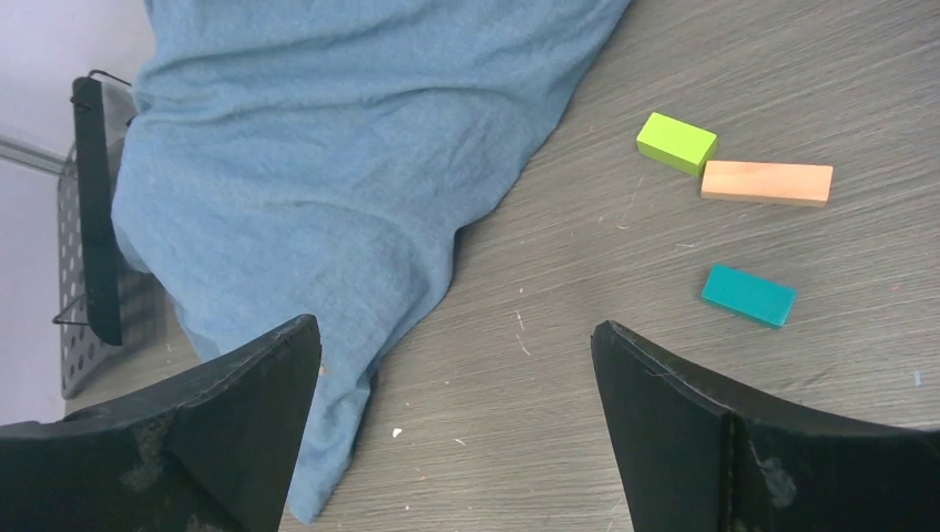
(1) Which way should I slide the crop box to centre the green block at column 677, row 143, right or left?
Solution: right
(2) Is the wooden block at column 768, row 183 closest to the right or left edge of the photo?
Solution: right
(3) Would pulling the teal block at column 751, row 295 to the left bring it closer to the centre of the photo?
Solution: yes
